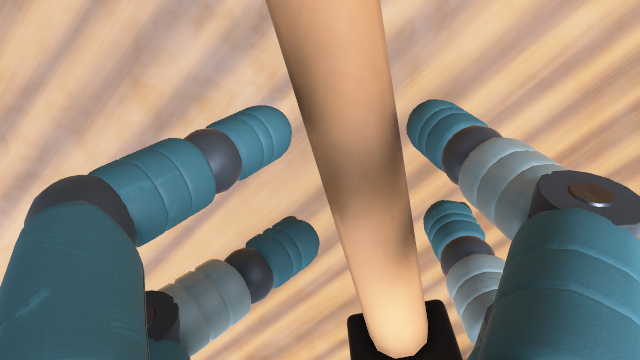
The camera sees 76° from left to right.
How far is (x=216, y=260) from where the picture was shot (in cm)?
11.3

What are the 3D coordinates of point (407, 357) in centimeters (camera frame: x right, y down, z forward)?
(3.9, 8.0, 18.4)

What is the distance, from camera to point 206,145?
9.3 centimetres

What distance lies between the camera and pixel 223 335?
1.795ft

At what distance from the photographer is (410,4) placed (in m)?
0.33

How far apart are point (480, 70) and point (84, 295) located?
372 millimetres

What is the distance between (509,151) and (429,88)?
29.8 centimetres

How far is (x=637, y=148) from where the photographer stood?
1.349ft

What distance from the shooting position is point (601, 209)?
0.228 ft

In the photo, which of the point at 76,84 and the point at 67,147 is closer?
the point at 76,84

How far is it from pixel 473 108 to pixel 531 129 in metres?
0.07

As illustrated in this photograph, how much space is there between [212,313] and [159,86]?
1.005ft

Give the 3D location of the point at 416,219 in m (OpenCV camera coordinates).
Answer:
(0.106, 0.043, 0.451)

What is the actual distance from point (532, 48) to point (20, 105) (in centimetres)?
45.3

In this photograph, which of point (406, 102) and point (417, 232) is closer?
point (406, 102)

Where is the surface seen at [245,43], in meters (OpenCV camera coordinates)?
(-0.062, -0.114, 0.344)

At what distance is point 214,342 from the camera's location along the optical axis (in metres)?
0.55

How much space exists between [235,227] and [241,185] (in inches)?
2.21

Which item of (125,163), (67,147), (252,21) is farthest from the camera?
(67,147)

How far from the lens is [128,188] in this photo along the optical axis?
78 millimetres

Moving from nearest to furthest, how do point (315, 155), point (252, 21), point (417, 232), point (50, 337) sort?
point (50, 337), point (315, 155), point (252, 21), point (417, 232)

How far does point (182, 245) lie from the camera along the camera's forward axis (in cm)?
46.1
